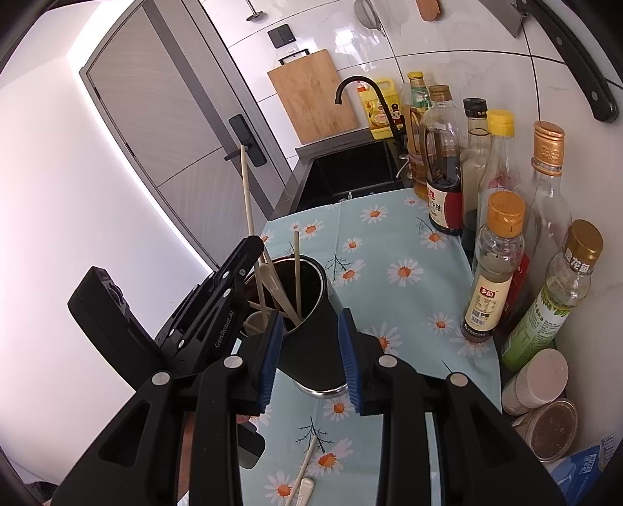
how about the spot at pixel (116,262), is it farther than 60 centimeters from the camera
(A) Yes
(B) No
A
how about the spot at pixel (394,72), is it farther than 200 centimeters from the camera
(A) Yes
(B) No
B
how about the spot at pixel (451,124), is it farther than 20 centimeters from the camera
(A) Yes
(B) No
A
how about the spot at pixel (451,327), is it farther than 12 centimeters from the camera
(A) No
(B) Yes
B
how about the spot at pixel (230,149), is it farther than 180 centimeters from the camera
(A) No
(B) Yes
A
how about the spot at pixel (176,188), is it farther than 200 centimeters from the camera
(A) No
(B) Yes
A
